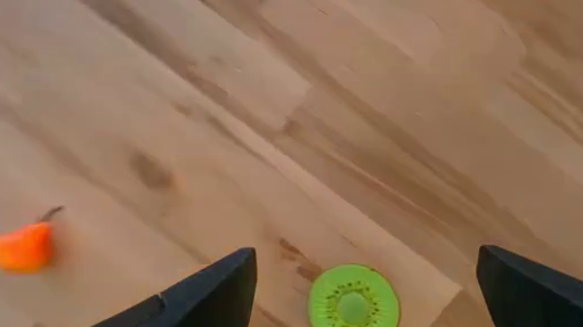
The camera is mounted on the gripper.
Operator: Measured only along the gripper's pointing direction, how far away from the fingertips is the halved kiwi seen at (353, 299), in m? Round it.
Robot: Looking down the gripper's axis, the fingertips are behind the halved kiwi seen at (353, 299) by 0.07 m.
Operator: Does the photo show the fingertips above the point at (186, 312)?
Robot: Yes.
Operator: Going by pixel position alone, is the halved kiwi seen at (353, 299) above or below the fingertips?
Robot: In the frame, the halved kiwi seen at (353, 299) is below the fingertips.
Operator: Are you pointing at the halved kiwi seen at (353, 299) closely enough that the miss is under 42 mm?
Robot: no
